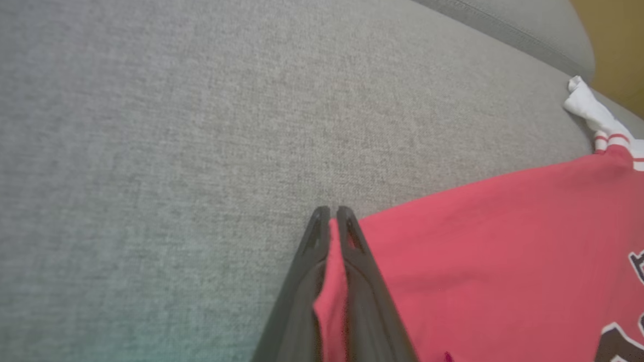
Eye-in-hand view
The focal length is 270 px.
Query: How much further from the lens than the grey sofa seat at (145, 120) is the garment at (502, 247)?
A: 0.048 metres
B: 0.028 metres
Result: B
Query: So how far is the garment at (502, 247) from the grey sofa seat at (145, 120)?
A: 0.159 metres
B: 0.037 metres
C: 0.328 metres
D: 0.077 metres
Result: A
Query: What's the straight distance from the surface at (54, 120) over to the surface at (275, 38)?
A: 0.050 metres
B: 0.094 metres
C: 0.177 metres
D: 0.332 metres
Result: B
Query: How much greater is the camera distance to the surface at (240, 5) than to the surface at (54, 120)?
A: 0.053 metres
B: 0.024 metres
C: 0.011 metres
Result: A
